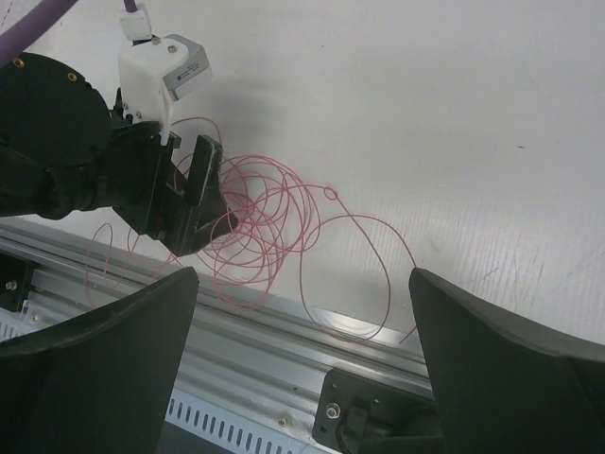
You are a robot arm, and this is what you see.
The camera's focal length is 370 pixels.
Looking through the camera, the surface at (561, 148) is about 30.1 centimeters away.
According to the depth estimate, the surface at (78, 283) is 45.5 centimeters from the camera.
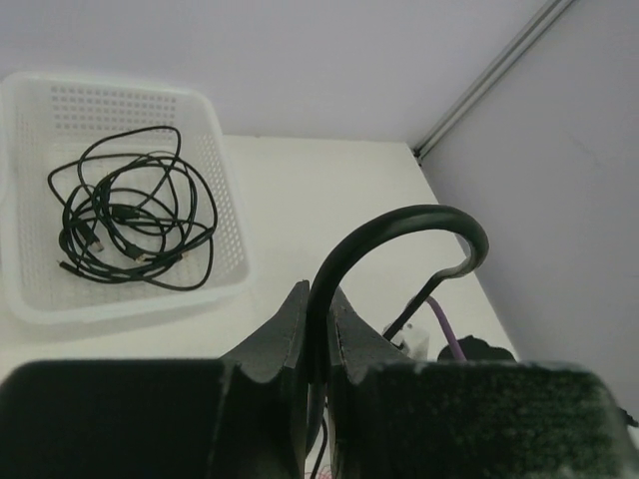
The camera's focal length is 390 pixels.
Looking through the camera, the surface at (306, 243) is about 69.1 centimeters away.
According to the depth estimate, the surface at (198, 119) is 61.0 centimeters from the camera.
